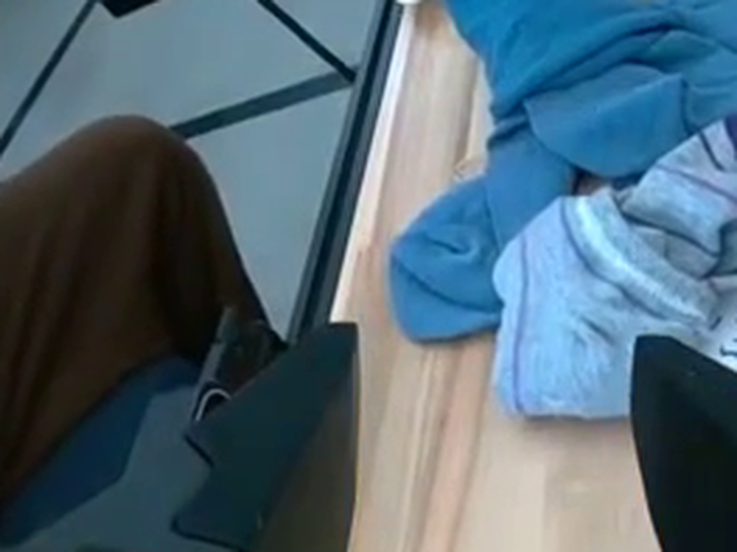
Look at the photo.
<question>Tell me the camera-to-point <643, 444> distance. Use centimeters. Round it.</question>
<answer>10 cm</answer>
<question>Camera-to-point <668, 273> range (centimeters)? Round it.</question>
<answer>27 cm</answer>
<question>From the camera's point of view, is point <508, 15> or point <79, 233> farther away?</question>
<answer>point <79, 233></answer>
